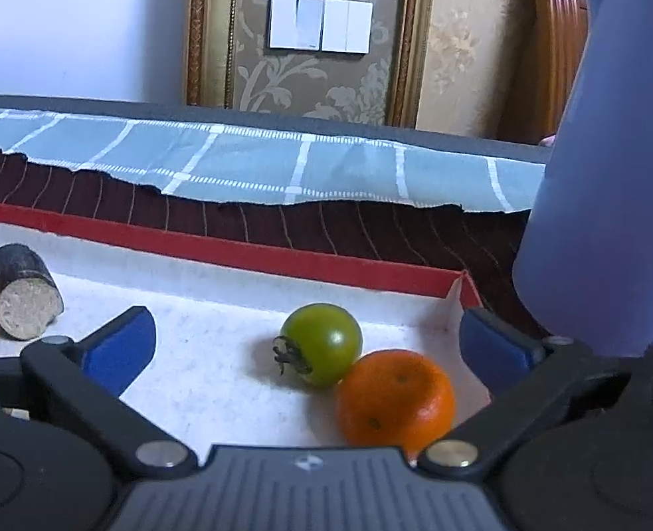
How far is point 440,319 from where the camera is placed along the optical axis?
0.243 m

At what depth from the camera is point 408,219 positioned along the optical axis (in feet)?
1.124

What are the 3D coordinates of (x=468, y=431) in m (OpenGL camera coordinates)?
(0.020, -0.024, -0.067)

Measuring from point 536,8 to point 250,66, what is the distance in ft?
1.864

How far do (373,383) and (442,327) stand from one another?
3.30 inches

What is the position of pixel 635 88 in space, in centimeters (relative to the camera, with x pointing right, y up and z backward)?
(14.9, 7.8, -19.3)

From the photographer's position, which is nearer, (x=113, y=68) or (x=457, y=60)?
(x=113, y=68)

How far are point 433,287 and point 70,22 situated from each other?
81.8cm

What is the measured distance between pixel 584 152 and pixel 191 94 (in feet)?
2.154

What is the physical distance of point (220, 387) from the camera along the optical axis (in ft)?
0.648

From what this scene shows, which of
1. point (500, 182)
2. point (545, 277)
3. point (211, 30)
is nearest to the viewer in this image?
point (545, 277)

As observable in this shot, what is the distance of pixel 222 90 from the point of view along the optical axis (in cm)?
75.2

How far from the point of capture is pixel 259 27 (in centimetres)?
72.7

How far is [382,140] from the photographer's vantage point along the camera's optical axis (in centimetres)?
48.4

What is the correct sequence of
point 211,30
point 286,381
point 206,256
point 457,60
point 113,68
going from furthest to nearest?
point 457,60 > point 113,68 > point 211,30 > point 206,256 > point 286,381

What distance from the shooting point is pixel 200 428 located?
0.178m

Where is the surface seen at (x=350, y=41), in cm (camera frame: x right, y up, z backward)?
(4.3, 37.3, -77.3)

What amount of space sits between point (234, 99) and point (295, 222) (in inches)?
20.96

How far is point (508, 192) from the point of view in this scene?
0.428 meters

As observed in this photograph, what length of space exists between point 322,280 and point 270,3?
2.082ft

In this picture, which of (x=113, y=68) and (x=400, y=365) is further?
(x=113, y=68)

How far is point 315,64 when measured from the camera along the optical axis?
2.570ft

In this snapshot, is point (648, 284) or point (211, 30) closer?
point (648, 284)
